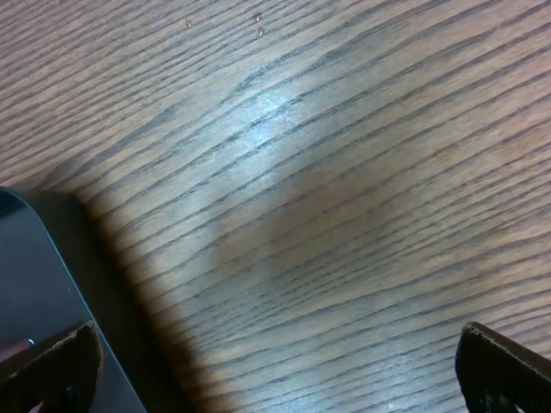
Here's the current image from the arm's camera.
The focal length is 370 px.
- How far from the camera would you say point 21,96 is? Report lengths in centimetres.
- Its depth is about 18.2 centimetres.
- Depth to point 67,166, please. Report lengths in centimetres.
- It's about 18.6 centimetres away.
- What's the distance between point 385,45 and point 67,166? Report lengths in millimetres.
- 164 millimetres or so.
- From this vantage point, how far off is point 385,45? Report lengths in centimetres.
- The depth is 16.8 centimetres.
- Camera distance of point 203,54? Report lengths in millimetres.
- 174 millimetres or so.
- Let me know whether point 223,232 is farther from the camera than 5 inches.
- Yes
